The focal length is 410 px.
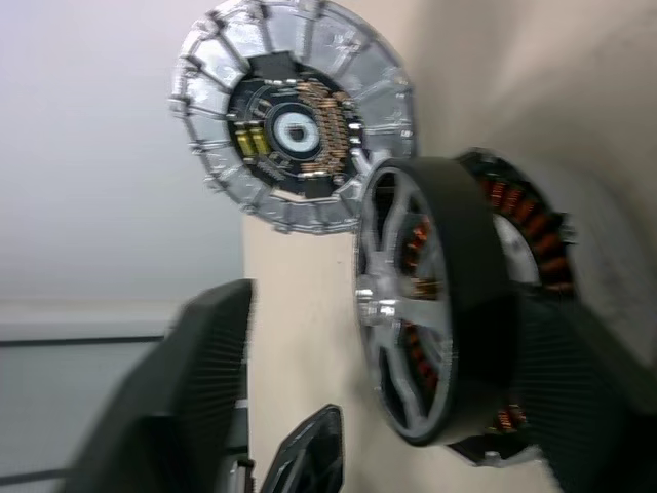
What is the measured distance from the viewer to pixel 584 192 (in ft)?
0.334

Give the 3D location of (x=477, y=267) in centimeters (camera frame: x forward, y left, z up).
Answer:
(8.1, -3.0, -0.4)

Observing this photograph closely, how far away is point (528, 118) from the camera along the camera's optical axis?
0.450ft

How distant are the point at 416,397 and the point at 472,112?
11.5 centimetres

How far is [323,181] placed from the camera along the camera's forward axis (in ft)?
0.543

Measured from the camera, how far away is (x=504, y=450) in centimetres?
10.4

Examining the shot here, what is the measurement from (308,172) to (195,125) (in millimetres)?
47

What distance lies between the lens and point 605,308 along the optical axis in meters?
0.087

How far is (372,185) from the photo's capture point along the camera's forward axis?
0.400 feet

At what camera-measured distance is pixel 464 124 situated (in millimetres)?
168

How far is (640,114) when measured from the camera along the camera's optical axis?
0.104 meters

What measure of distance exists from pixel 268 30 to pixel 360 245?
0.244 feet

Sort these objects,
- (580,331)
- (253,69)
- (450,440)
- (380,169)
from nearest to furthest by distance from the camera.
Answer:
(580,331) < (450,440) < (380,169) < (253,69)

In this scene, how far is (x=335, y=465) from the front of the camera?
0.659 ft

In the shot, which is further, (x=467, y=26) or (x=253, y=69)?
(x=467, y=26)

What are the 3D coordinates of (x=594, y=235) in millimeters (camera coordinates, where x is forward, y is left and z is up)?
(92, -61, 3)

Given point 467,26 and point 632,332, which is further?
point 467,26

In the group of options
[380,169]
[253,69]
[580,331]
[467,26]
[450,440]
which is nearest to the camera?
[580,331]

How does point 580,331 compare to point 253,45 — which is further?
point 253,45

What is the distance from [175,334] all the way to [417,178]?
0.061 m

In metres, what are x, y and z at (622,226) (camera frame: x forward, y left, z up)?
(0.096, -0.071, 0.005)

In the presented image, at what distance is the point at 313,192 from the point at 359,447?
0.173 meters

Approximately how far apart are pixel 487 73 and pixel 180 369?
15.2 centimetres
